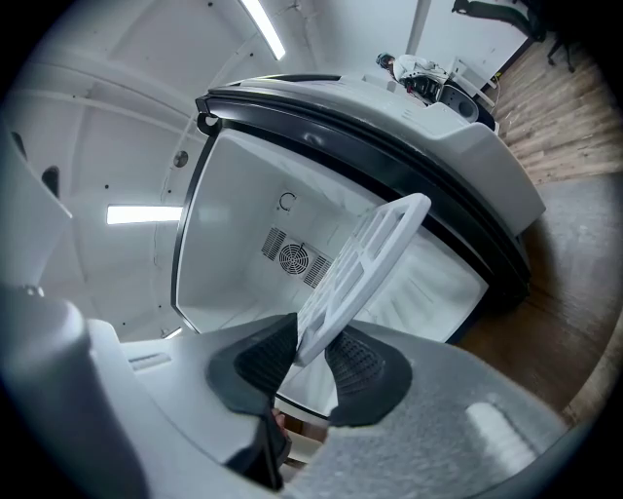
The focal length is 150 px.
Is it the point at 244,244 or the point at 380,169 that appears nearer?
the point at 380,169

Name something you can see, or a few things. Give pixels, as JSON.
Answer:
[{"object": "shelf", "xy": [365, 258]}]

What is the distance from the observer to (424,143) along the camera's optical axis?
0.271ft

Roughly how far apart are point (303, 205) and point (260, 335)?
0.314m

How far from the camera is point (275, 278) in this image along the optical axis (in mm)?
397

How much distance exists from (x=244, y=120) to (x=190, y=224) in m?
0.175

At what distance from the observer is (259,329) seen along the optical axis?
2.97 inches

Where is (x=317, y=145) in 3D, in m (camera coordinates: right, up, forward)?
(0.004, 0.082, 0.107)

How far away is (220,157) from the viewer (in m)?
0.173

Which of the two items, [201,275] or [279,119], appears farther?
[201,275]

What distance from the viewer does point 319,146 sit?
10.7 centimetres

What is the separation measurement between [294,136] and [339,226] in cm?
24.3

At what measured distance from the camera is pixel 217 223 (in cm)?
24.1

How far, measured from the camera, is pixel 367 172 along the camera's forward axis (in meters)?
0.103

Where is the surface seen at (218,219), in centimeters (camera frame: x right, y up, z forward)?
(-17.2, 4.7, 23.9)

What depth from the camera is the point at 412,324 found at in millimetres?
194

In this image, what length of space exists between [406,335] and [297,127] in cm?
16.5
